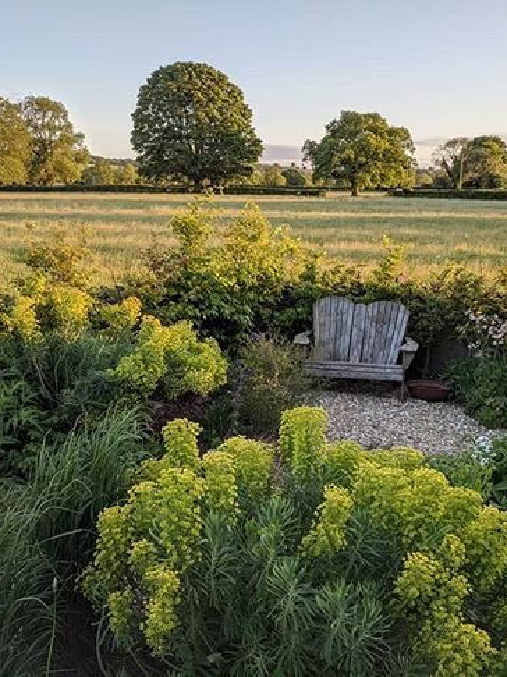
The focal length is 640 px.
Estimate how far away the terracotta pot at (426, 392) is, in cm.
557.6
